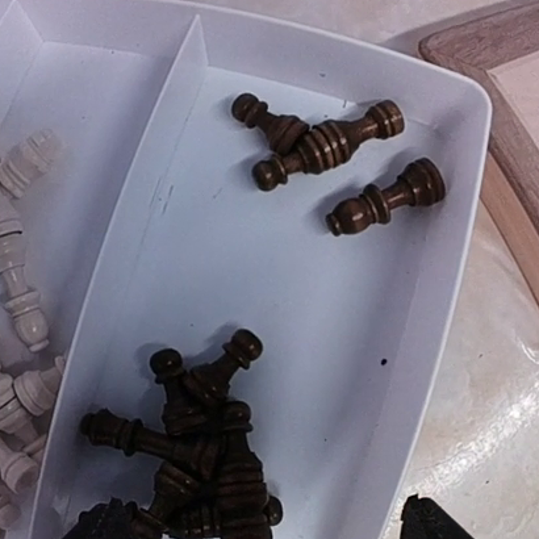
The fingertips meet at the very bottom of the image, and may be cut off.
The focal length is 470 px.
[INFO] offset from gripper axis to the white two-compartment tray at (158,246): 36 millimeters left, 32 millimeters up
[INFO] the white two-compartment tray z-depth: 161 millimeters
